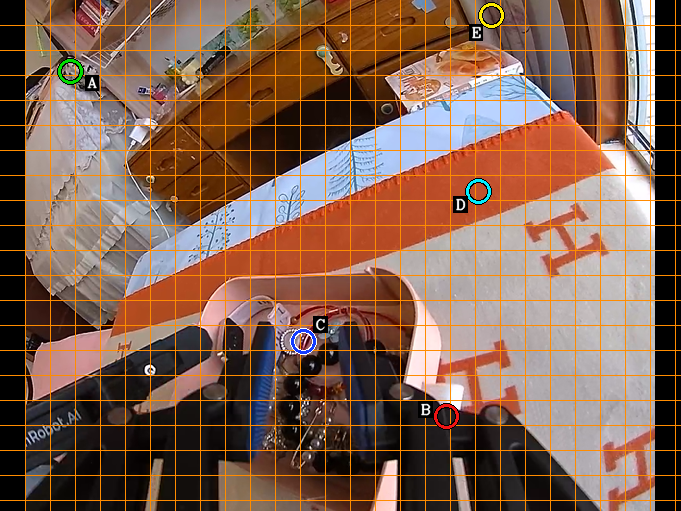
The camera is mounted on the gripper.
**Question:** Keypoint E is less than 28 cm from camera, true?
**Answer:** No.

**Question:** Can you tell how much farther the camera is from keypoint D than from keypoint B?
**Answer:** About 15.1 cm.

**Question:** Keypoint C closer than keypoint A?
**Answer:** Yes.

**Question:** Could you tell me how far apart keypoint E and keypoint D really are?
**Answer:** About 68.2 cm.

